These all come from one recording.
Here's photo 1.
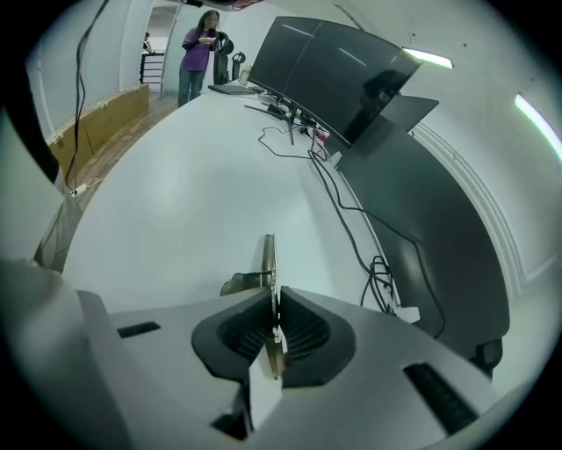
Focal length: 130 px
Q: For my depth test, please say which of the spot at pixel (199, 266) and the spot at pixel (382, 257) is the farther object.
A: The spot at pixel (382, 257)
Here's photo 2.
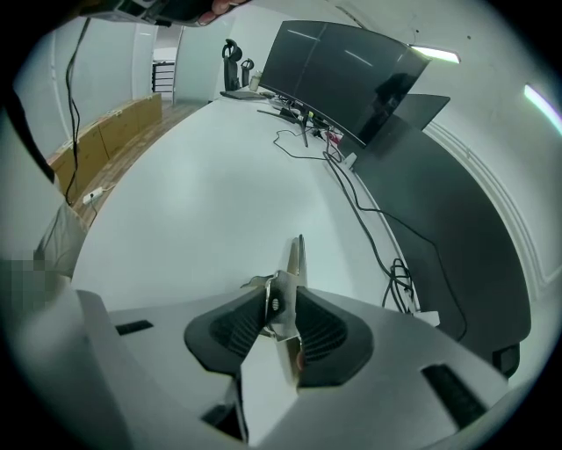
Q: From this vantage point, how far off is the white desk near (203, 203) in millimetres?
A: About 166 mm
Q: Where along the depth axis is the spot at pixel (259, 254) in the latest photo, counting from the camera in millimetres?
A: About 158 mm
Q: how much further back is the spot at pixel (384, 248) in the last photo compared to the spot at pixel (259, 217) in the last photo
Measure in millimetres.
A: About 79 mm
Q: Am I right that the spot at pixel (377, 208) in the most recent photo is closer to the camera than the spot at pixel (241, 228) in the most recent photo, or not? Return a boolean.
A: False
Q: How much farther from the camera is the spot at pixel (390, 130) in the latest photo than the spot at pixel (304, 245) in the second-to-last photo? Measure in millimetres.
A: 77 mm
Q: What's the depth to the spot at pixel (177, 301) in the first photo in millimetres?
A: About 103 mm
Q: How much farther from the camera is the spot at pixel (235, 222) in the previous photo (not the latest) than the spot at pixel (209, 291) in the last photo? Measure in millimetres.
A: 64 mm
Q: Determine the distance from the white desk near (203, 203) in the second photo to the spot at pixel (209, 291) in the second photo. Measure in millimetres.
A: About 114 mm
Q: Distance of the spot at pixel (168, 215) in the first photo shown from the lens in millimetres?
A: About 140 mm
